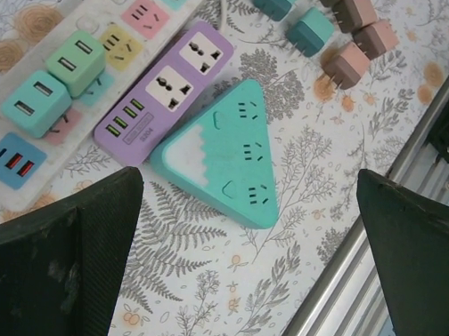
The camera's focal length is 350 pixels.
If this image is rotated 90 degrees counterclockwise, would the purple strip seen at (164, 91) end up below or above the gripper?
Below.
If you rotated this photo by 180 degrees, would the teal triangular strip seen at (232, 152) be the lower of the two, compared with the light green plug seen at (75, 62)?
No.
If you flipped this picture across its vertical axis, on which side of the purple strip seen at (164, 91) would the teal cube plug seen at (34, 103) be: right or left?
Right.
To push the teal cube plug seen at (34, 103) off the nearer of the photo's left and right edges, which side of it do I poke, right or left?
Right.
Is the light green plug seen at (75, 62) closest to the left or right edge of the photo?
Left.
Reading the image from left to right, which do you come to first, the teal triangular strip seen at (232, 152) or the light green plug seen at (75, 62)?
The light green plug.
